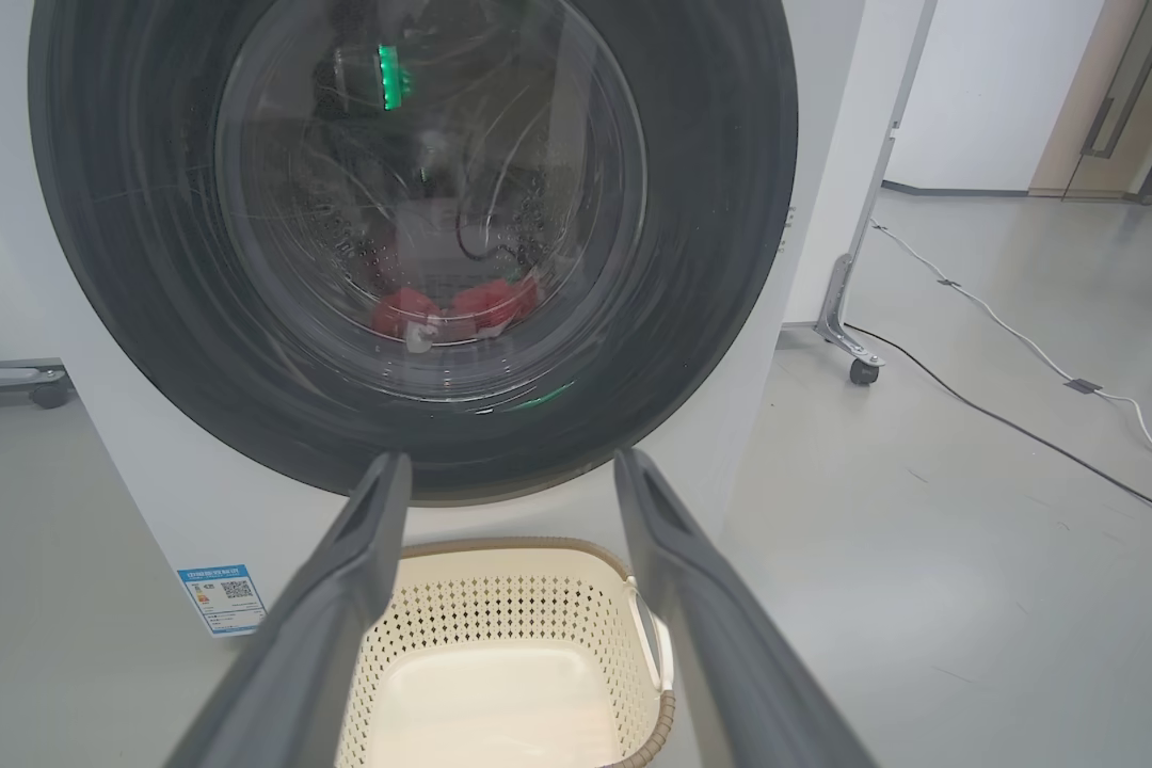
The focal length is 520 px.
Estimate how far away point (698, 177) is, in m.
0.348
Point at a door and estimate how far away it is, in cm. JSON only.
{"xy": [140, 268], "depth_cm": 31.9}
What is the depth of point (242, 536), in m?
0.497
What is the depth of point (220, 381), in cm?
36.9
